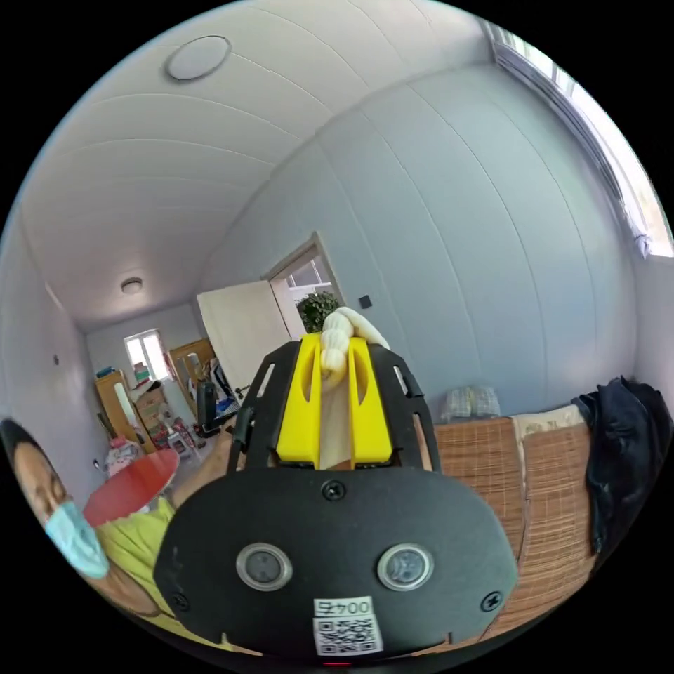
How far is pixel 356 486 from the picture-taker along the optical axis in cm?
4.5

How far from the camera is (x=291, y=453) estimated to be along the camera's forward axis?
0.061 metres

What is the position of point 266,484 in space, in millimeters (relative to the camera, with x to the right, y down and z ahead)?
(-21, 40, 45)

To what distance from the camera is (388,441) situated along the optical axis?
6.4cm

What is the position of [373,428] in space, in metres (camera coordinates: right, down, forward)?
(0.013, 0.031, 0.068)

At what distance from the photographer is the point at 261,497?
0.042 m

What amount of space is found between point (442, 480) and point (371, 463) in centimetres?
2.4

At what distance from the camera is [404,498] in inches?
1.65

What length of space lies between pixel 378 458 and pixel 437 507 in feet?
0.084

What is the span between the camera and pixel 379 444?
63 mm

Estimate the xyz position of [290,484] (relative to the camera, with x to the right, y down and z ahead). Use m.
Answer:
(-0.014, 0.039, 0.046)

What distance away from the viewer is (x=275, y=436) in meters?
0.065

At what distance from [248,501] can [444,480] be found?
0.057m

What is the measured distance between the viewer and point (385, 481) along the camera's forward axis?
0.152 ft

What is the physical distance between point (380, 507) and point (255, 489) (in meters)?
0.035

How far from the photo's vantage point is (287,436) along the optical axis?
0.214 feet
